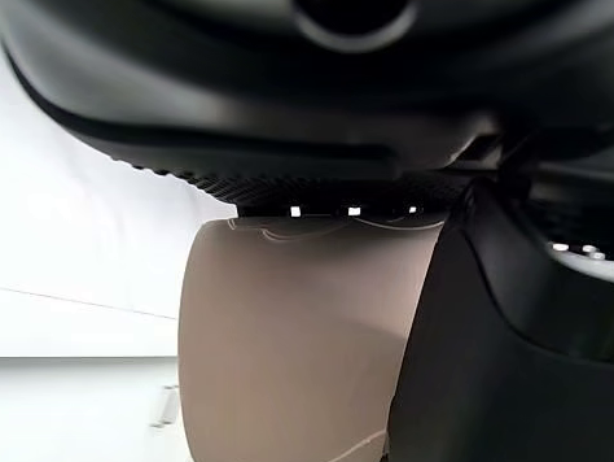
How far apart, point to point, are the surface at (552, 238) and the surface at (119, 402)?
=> 48.1 inches
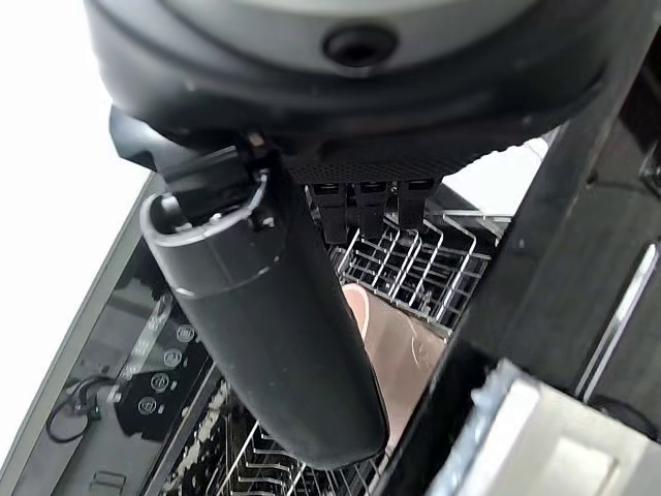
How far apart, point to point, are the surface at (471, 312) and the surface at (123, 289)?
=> 10.6 inches
